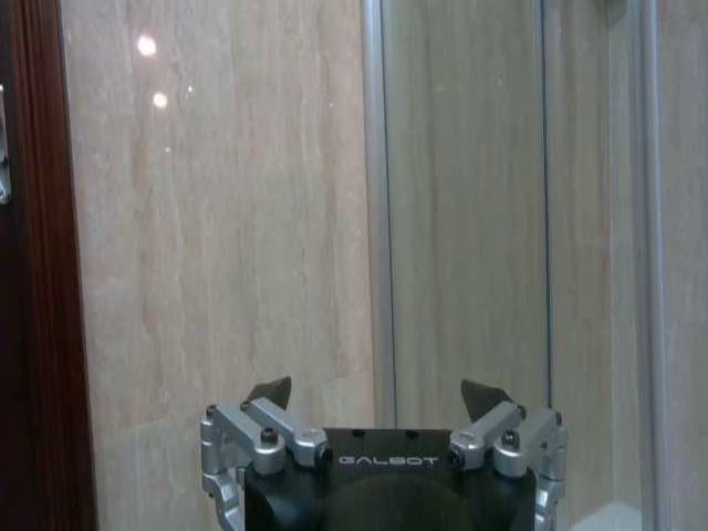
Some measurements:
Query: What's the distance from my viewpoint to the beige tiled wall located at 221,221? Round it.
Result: 0.65 m.
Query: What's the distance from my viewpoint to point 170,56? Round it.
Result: 0.61 m.
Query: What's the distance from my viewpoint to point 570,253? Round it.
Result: 0.42 m.
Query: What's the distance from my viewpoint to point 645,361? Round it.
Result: 0.38 m.
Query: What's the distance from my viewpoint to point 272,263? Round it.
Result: 0.69 m.
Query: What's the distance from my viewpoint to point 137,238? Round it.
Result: 0.60 m.
